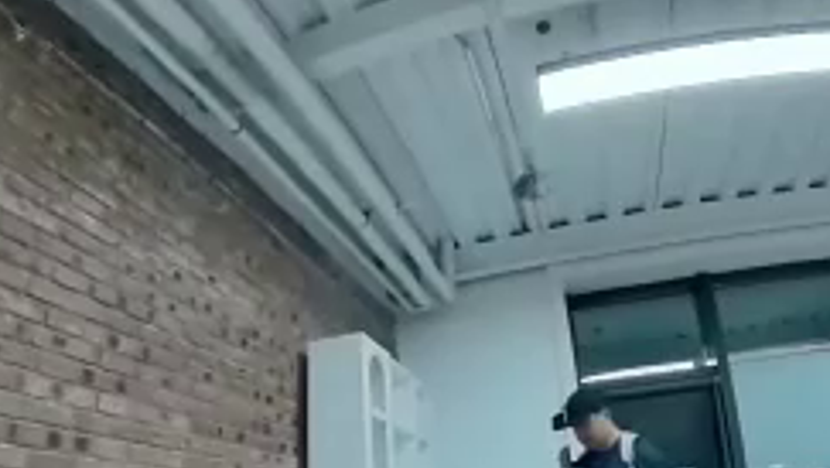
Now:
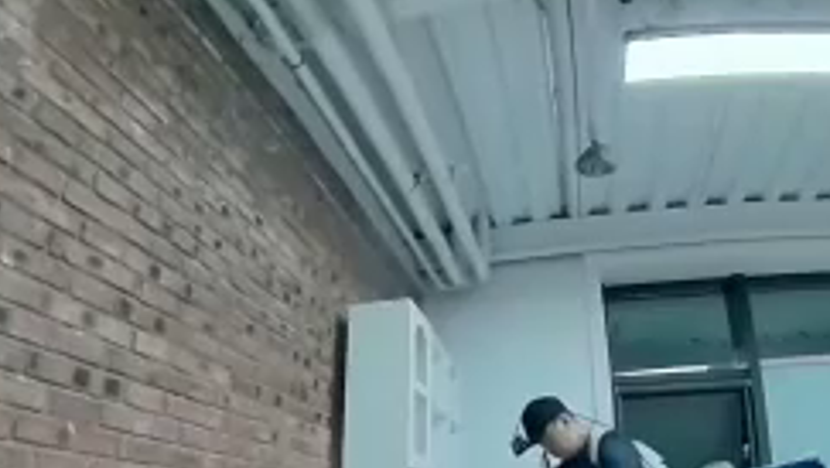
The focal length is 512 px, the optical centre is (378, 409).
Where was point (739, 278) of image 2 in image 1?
[704, 276]
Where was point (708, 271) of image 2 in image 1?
[672, 272]
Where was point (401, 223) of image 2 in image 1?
[362, 256]
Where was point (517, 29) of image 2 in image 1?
[446, 69]
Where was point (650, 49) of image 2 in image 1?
[564, 79]
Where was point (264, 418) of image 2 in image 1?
[227, 454]
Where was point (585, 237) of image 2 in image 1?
[547, 250]
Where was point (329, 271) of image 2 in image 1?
[288, 312]
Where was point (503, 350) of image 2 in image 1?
[473, 364]
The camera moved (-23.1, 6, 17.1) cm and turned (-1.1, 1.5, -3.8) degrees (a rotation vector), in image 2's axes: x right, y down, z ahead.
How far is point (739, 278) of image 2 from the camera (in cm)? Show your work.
In image 1: (704, 276)
Lens distortion: too large to triangulate
Depth ≈ 303.2 cm
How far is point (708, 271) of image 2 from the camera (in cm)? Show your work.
In image 1: (672, 272)
Lens distortion: too large to triangulate
Depth ≈ 299.7 cm
